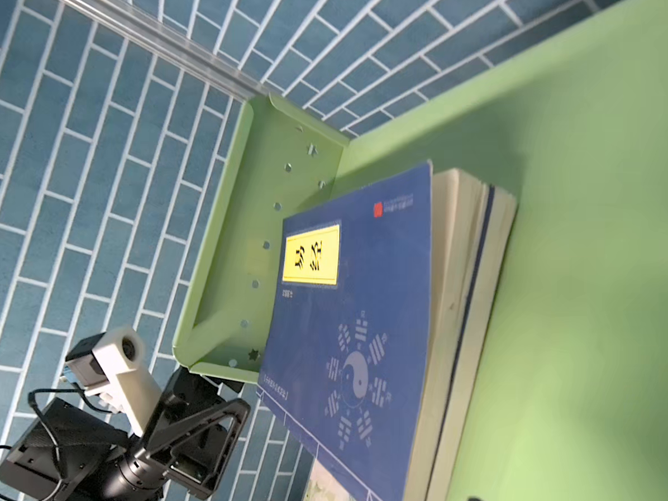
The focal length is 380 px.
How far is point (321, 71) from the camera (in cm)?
57.4
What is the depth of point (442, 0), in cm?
39.2
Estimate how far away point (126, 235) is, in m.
0.621
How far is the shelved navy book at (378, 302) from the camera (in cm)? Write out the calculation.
Physical size ≈ 13.2 cm
Opposite edges: (336, 478), (410, 169)
Apparent size = sqrt((410 - 336)^2 + (478 - 169)^2) = 318 px
Distance from the camera = focal length * physical size / apparent size = 380 * 13.2 / 318 = 15.8 cm
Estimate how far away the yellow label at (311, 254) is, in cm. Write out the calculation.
Physical size ≈ 3.1 cm
Opposite edges: (309, 283), (313, 230)
Apparent size = sqrt((313 - 309)^2 + (283 - 230)^2) = 53 px
Distance from the camera = focal length * physical size / apparent size = 380 * 3.1 / 53 = 22.2 cm
